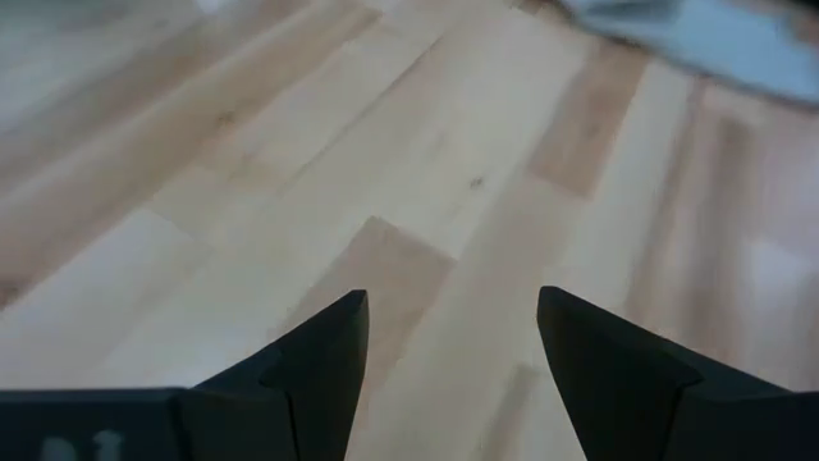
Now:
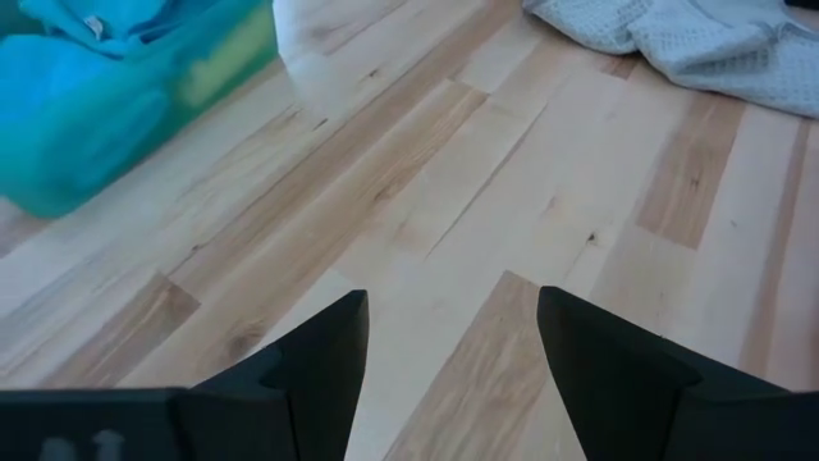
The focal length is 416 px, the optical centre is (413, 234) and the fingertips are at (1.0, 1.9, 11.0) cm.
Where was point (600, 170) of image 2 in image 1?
[494, 110]
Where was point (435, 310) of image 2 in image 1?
[279, 259]
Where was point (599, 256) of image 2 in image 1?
[483, 203]
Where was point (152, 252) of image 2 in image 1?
out of view
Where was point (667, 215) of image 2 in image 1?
[560, 162]
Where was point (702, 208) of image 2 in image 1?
[597, 158]
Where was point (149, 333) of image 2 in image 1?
out of view
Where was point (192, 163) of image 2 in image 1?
out of view
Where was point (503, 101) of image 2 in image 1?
[397, 23]
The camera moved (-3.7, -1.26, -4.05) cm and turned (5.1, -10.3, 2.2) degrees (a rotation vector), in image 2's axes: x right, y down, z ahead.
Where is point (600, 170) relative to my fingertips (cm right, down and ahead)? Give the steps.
In image 1: (494, 110)
Lens distortion: small
Without the rotation = (494, 110) rotated by (-5.1, 10.3, -2.2) degrees = (568, 140)
Disparity in x = 568 - 600 = -32 px
Pixels from centre = 568 - 413 = 155 px
Depth = (focal length * move right - pixels from centre * move ahead) / disparity = (416 * (-3.7) - 155 * (-4.05)) / (-32) = (-1539.2 - (-627.75)) / (-32) = -911.45 / (-32) = 28.5 cm
Right of the camera ~ 13.0 cm
Down from the camera ~ -4.4 cm
From the fingertips = (right, down, depth) - fingertips = (13.0, -4.4, 28.5) - (1.0, 1.9, 11.0) = (12.0, -6.3, 17.5) cm
Would the fingertips close on that exact spot? no
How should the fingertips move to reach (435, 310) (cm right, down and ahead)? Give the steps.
In image 1: (279, 259)
Lens distortion: small
Without the rotation = (279, 259) rotated by (-5.1, 10.3, -2.2) degrees = (359, 298)
Disparity in x = 359 - 435 = -76 px
Pixels from centre = 359 - 413 = -54 px
Depth = (focal length * move right - pixels from centre * move ahead) / disparity = (416 * (-3.7) - (-54) * (-4.05)) / (-76) = (-1539.2 - 218.7) / (-76) = -1757.9 / (-76) = 23.1 cm
Right of the camera = (x - centre x) * depth / focal length = (435 - 413) * 23.1 / 416 = 1.2 cm
Down from the camera = (y - centre y) * depth / focal length = (310 - 234) * 23.1 / 416 = 4.2 cm
From the fingertips = (right, down, depth) - fingertips = (1.2, 4.2, 23.1) - (1.0, 1.9, 11.0) = (0.2, 2.3, 12.1) cm
Would the fingertips close on that exact spot? no
